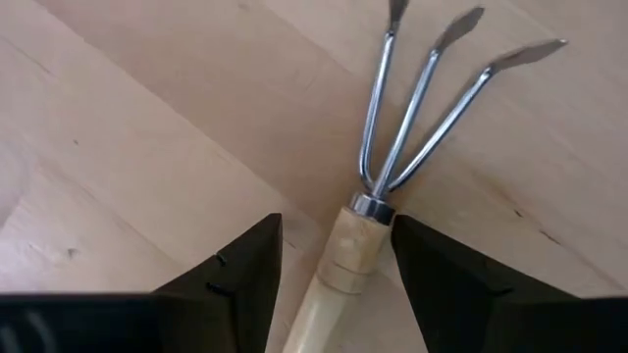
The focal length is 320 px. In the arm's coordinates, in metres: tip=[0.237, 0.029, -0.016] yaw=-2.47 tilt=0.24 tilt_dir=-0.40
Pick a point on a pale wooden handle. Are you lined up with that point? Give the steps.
Pale wooden handle: pixel (345, 265)
Where the gripper would land: (343, 229)
Gap right in the image ≈ 0.002 m
Gap up in the image ≈ -0.008 m
Image right, in the arm's axes = (cos(yaw), sin(yaw)) = (cos(-2.47), sin(-2.47)) = (-0.783, -0.622)
Image up, in the arm's axes = (-sin(yaw), cos(yaw)) = (0.622, -0.783)
Move = gap right * image right + gap up * image up = 0.002 * (-0.783, -0.622) + (-0.008) * (0.622, -0.783) = (-0.007, 0.005) m
Target = tip + move = (0.237, 0.029) + (-0.007, 0.005) = (0.230, 0.034) m
Length of the move = sqrt((-0.007)^2 + 0.005^2) = 0.009 m
Lined up (within 0.02 m)? 0.009 < 0.02, so yes
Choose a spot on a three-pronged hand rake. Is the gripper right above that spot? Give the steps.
Three-pronged hand rake: pixel (412, 109)
Where the gripper would land: (343, 229)
Gap right in the image ≈ 0.021 m
Gap up in the image ≈ 0.039 m
Image right, in the arm's axes = (cos(yaw), sin(yaw)) = (cos(-2.47), sin(-2.47)) = (-0.783, -0.622)
Image up, in the arm's axes = (-sin(yaw), cos(yaw)) = (0.622, -0.783)
Move = gap right * image right + gap up * image up = 0.021 * (-0.783, -0.622) + 0.039 * (0.622, -0.783) = (0.008, -0.044) m
Target = tip + move = (0.237, 0.029) + (0.008, -0.044) = (0.245, -0.015) m
Length of the move = sqrt(0.008^2 + (-0.044)^2) = 0.045 m
Lined up (within 0.02 m)? 0.045 >= 0.02, so no
